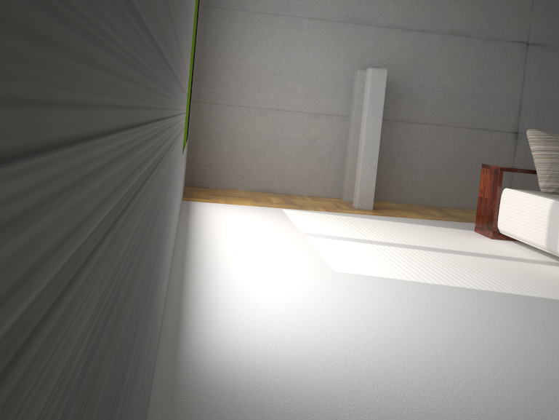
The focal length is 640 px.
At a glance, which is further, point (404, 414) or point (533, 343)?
point (533, 343)

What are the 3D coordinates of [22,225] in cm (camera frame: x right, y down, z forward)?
(-12, 1, 29)

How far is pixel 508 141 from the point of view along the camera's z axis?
346 inches

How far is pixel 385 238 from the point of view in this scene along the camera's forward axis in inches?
230

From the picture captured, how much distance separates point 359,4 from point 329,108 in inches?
55.9

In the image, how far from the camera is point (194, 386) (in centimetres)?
237

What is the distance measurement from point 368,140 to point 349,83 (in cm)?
118

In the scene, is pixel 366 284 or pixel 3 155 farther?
pixel 366 284

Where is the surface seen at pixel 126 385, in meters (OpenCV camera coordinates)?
(-0.24, 0.28, 1.05)

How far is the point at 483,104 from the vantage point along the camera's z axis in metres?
8.65

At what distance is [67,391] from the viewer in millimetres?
471

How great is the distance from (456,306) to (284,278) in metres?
1.03

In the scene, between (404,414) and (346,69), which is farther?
(346,69)

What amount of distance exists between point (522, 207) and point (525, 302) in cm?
205

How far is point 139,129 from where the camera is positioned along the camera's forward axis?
33.5 inches

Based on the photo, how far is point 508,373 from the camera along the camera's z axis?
2813 mm

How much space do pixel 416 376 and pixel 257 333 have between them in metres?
0.74

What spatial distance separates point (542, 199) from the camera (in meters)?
5.60

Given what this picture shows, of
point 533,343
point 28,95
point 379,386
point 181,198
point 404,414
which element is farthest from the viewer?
point 181,198

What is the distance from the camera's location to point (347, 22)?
8253mm

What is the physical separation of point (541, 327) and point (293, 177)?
519cm

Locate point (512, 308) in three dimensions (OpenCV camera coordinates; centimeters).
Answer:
(138, 58, 388)

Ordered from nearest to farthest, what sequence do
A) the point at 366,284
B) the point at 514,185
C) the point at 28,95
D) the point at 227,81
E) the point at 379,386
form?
1. the point at 28,95
2. the point at 379,386
3. the point at 366,284
4. the point at 227,81
5. the point at 514,185
